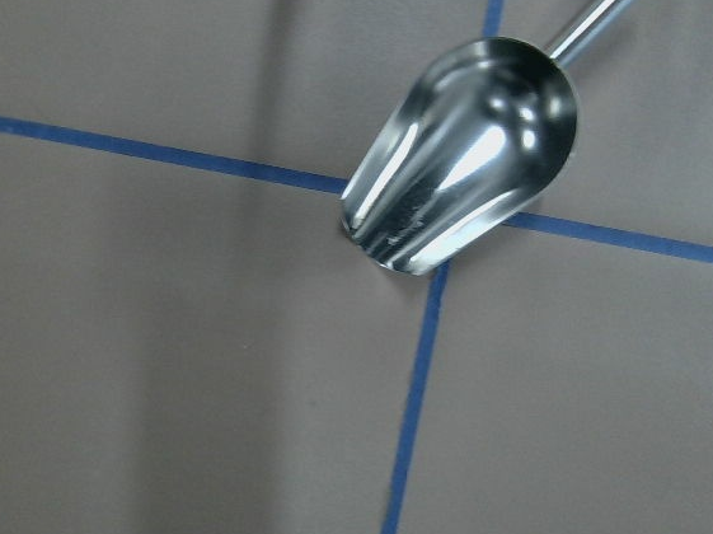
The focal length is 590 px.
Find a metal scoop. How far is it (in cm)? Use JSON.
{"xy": [465, 155], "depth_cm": 34.5}
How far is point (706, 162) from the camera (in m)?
0.364
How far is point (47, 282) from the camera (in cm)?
37.6
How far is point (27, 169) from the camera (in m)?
0.376
